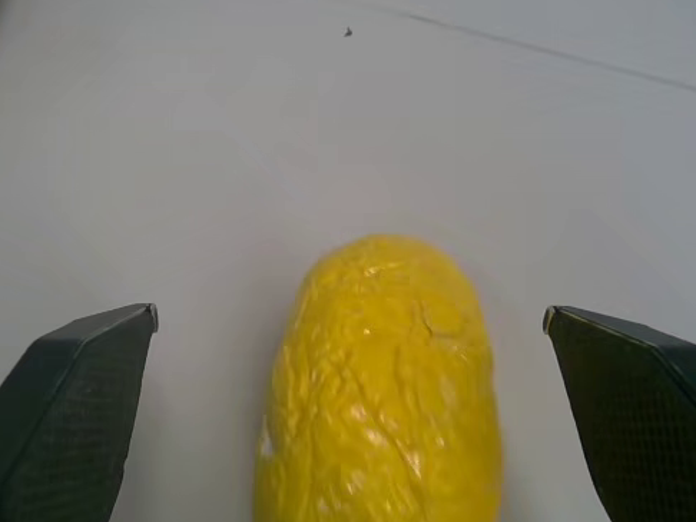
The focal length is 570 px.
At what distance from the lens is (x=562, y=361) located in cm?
9.4

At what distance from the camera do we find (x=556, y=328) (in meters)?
0.097

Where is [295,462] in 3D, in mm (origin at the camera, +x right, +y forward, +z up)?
(-8, 88, -32)

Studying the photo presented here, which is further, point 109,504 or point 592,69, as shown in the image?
point 592,69

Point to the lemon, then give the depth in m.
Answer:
(381, 421), 0.088 m

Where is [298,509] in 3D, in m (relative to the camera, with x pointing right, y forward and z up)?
(-0.008, 0.085, -0.038)

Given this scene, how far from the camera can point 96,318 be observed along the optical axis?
8.4 centimetres

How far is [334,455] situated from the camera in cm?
8.6

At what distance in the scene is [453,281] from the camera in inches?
4.48

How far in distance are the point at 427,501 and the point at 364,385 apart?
0.020 m

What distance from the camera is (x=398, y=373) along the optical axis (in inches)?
3.68

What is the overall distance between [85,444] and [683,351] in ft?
0.251

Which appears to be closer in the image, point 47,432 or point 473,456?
point 47,432

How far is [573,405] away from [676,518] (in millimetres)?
24

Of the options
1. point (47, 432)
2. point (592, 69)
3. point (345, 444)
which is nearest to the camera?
point (47, 432)

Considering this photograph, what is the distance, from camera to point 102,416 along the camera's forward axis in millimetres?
73

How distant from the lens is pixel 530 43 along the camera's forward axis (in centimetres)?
23.3
